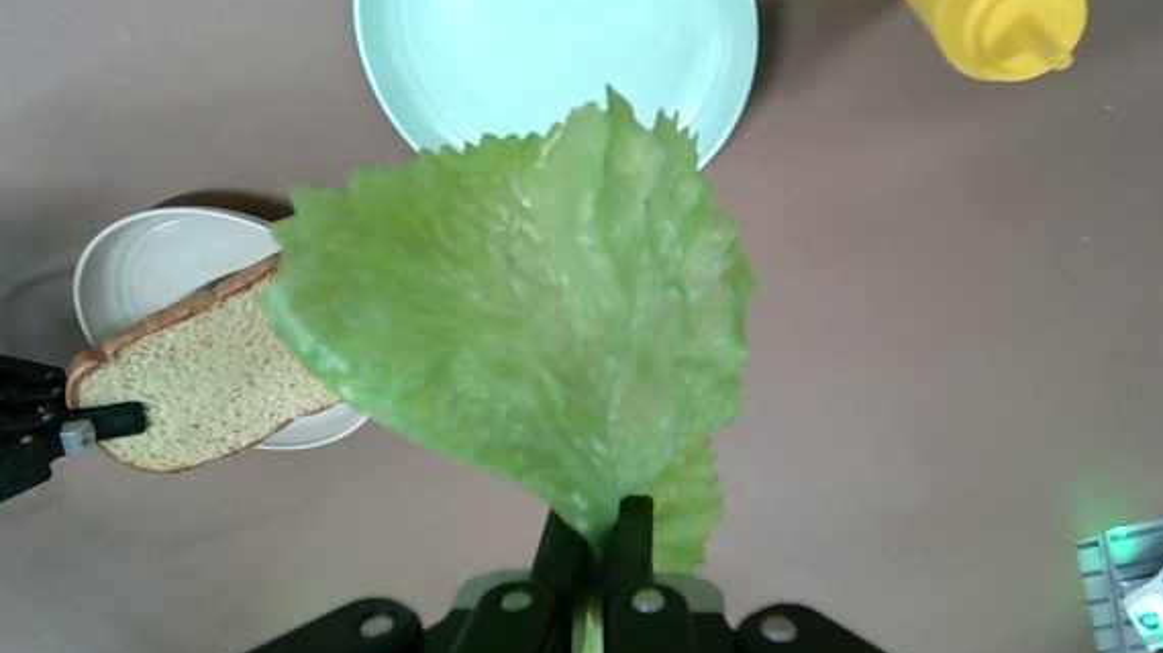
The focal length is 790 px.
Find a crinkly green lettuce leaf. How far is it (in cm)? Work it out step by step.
Pixel: (527, 303)
Endpoints: (353, 175), (740, 392)
Size in the image = √((740 - 353)² + (392 - 175)²) = 444 px
Physical size ≈ 8.7 cm
Depth = focal length · physical size / size in the image = 790 · 8.7 / 444 = 15.5 cm
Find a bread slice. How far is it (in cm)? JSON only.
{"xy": [207, 364], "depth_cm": 49.0}
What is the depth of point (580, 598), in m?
0.136
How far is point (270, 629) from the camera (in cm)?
74.0
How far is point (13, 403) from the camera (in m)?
0.444
